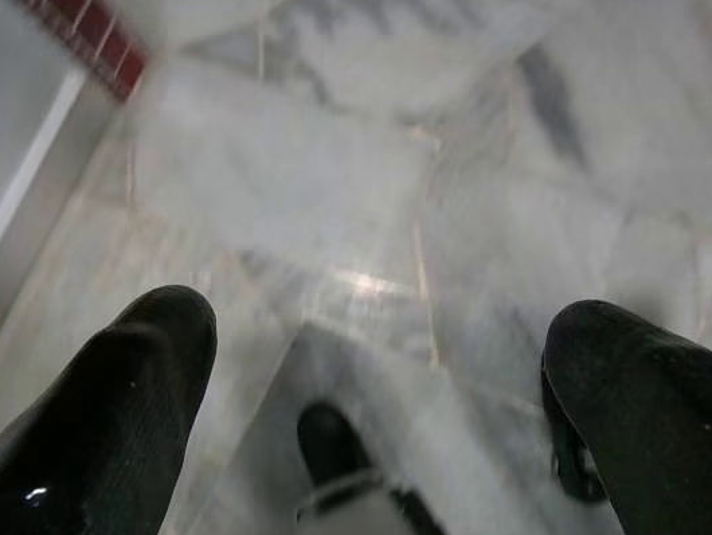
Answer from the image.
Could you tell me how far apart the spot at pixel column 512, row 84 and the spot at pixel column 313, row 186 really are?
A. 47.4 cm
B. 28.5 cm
B
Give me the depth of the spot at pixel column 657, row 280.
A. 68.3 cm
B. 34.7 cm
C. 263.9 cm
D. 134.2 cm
A
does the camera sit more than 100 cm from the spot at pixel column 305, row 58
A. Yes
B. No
B
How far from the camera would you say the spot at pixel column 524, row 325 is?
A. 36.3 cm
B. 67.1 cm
B
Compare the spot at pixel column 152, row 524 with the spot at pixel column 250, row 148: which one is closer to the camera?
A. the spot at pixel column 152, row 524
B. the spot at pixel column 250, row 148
A
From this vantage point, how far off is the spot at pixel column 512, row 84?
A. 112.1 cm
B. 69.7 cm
B
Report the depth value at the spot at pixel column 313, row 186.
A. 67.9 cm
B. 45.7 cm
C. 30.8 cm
A
